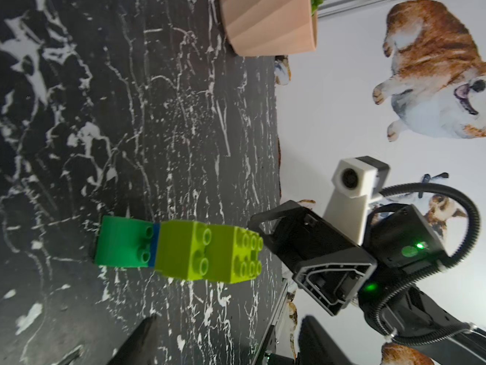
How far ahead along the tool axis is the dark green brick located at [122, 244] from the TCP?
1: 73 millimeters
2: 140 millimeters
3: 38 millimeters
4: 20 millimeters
1
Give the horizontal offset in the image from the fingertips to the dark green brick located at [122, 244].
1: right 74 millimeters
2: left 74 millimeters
2
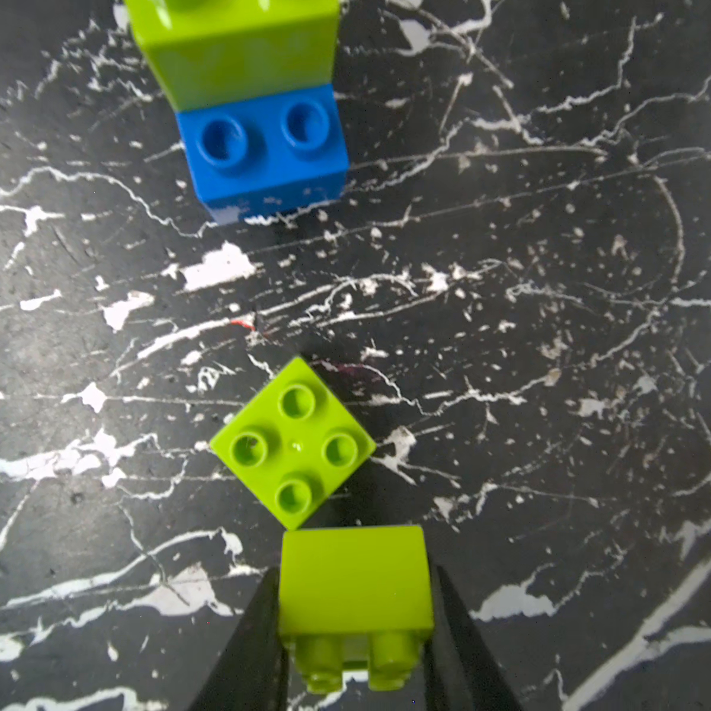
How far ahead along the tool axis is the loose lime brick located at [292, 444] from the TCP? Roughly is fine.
21 millimeters
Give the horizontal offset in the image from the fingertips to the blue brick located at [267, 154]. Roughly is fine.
left 20 millimeters
